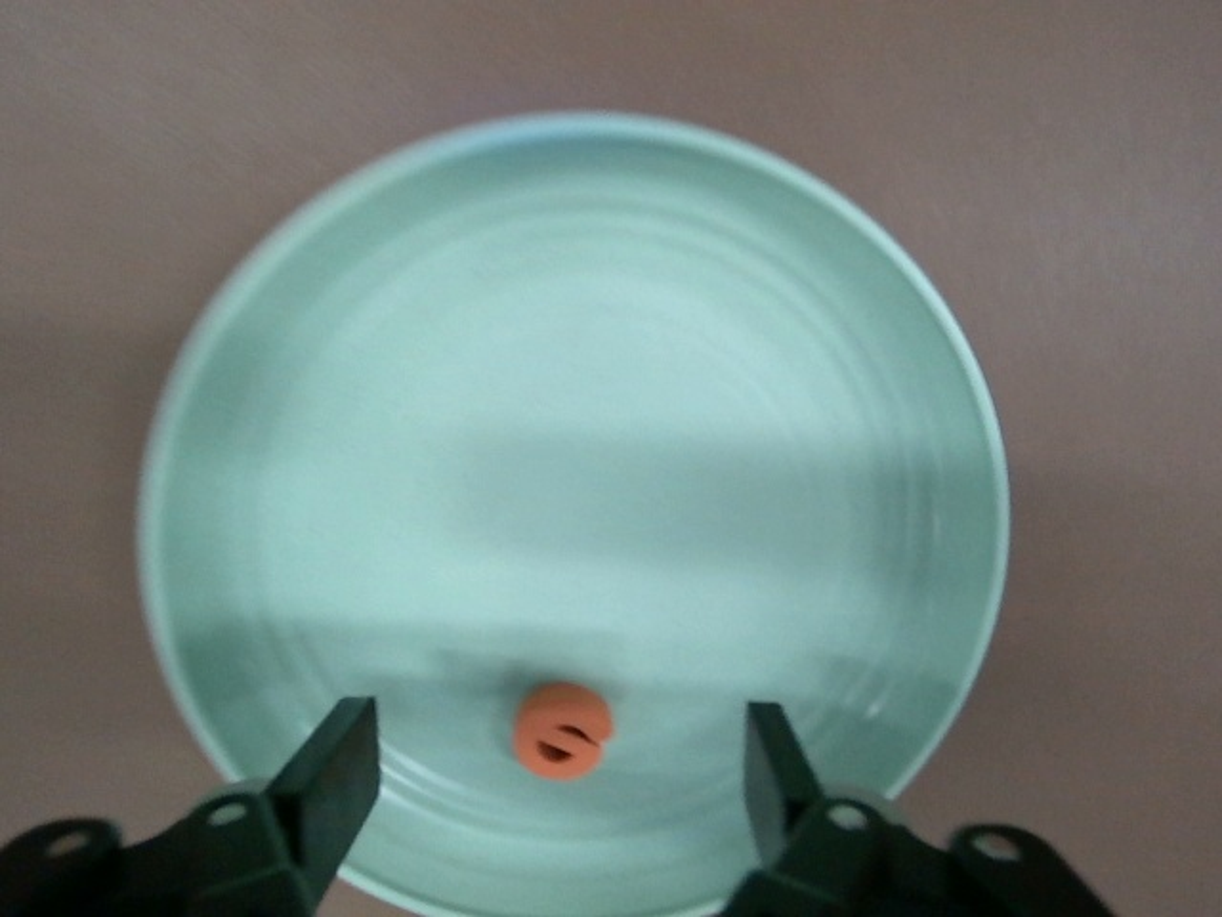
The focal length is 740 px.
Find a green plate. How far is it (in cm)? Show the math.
Location: (583, 400)
Edge pixels: (140, 515), (1007, 515)
Apparent span = 1007 - 140 = 867 px
Physical span ≈ 19.5 cm
Depth = focal length × physical span / apparent span = 740 × 19.5 / 867 = 16.6 cm
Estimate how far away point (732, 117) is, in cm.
17.5
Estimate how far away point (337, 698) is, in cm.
18.9
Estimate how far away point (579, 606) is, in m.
0.19
